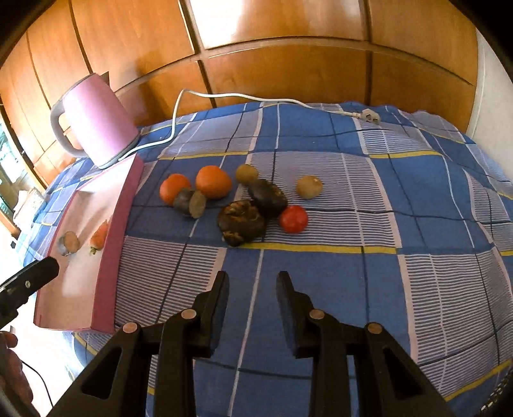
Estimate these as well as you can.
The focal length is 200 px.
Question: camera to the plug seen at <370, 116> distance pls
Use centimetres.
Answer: 27.3 cm

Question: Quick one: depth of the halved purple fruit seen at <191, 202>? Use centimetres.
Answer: 19.6 cm

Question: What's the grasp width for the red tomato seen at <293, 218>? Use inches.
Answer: 1.1 in

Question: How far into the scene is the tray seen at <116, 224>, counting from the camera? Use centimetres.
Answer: 20.1 cm

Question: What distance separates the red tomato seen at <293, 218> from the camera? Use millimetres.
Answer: 171 mm

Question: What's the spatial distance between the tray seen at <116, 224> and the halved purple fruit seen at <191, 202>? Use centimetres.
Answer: 10.6 cm

